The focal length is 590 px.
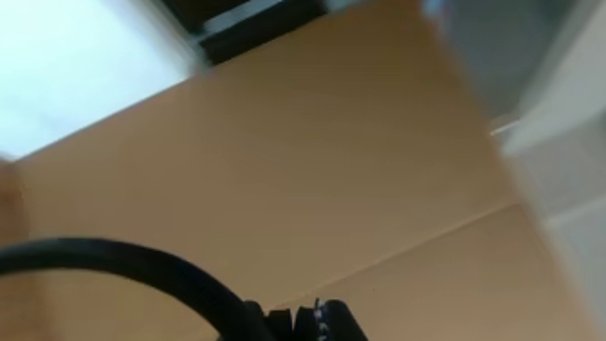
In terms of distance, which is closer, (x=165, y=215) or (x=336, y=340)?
(x=336, y=340)

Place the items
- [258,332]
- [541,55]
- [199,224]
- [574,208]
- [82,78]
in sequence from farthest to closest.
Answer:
[574,208], [541,55], [199,224], [82,78], [258,332]

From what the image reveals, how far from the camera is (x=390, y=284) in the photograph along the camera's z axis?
2.943 ft

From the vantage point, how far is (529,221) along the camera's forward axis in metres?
0.88

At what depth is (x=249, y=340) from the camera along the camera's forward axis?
0.08m

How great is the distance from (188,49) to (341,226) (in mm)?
388

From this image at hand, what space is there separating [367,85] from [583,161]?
2.84 metres

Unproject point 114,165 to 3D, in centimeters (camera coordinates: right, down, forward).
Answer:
(-32.6, -1.0, 100.8)

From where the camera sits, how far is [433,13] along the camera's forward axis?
0.98 m

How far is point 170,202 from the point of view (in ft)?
3.20

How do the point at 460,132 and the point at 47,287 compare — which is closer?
the point at 460,132

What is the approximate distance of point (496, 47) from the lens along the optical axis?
82.20 inches

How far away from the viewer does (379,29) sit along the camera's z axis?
966 mm

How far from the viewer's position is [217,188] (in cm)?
96.7

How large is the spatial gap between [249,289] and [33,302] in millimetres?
354

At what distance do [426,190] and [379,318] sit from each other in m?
0.20

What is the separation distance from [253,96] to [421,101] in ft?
0.91

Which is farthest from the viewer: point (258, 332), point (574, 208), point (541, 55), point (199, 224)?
point (574, 208)

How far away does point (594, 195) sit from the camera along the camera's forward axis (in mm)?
3336

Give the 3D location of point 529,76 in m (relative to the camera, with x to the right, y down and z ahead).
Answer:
(0.808, -0.337, 2.086)

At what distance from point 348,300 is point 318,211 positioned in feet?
0.46

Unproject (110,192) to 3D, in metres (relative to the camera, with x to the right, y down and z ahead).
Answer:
(-0.328, 0.036, 0.999)

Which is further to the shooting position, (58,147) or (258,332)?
(58,147)
